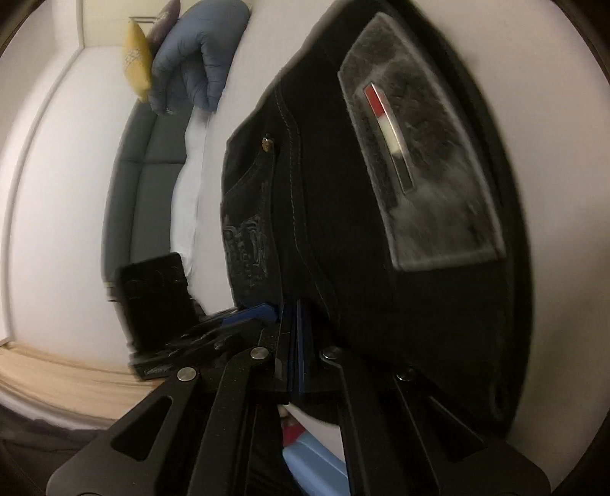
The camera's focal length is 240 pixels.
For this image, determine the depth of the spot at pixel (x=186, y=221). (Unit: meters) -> 1.299 meters
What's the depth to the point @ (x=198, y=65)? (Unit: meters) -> 0.826 meters
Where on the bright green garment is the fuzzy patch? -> The garment is black, not green; the patch is near its upper right.
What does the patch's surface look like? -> It is mottled grey and looks fuzzy.
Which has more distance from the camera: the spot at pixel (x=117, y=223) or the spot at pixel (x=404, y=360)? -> the spot at pixel (x=117, y=223)
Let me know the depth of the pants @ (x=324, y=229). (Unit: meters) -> 0.119 meters
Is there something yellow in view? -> Yes, near the top left.
